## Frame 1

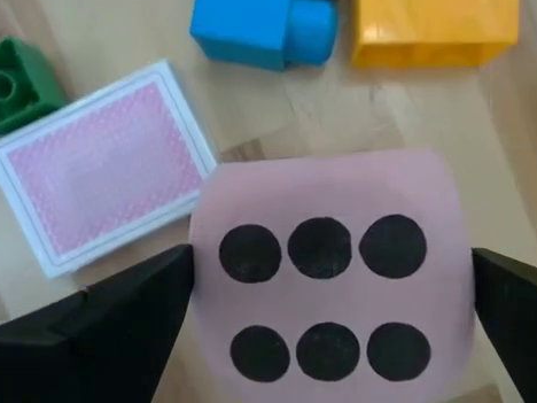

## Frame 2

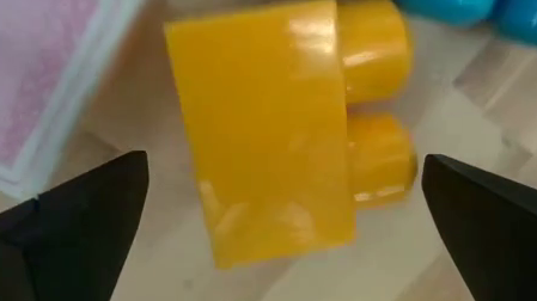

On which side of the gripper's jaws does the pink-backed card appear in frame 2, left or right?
left
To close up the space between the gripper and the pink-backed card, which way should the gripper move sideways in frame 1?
left
